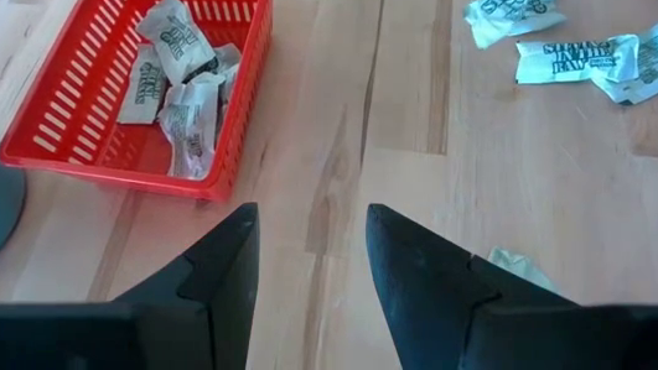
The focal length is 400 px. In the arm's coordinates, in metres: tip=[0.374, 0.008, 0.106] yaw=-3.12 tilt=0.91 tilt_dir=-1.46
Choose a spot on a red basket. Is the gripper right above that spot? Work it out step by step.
Red basket: pixel (66, 139)
Where the gripper would land: (323, 297)
Error right in the image ≈ -0.137 m
Error up in the image ≈ 0.081 m
Image right, in the arm's axes = (cos(yaw), sin(yaw)) = (cos(-3.12), sin(-3.12)) = (-1.000, -0.022)
Image up, in the arm's axes = (-sin(yaw), cos(yaw)) = (0.022, -1.000)
Move = error right × image right + error up × image up = -0.137 × (-1.000, -0.022) + 0.081 × (0.022, -1.000) = (0.139, -0.078) m
New position = tip + move = (0.374, 0.008) + (0.139, -0.078) = (0.513, -0.070) m
Distance to move = √(0.139² + (-0.078)²) = 0.159 m
Lined up (within 0.02 m)? 0.159 ≥ 0.02, so no
